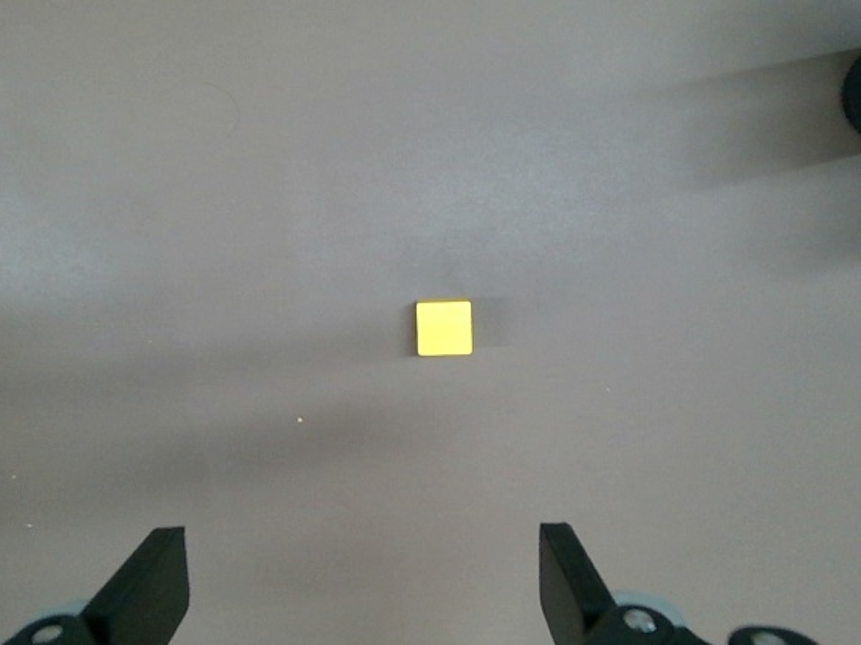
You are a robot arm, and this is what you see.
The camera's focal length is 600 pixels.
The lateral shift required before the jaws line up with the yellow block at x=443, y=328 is 5 cm to the right.
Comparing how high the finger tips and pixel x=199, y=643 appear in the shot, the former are higher.
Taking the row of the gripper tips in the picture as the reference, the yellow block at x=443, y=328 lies above it.
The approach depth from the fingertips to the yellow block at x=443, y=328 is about 40 cm.
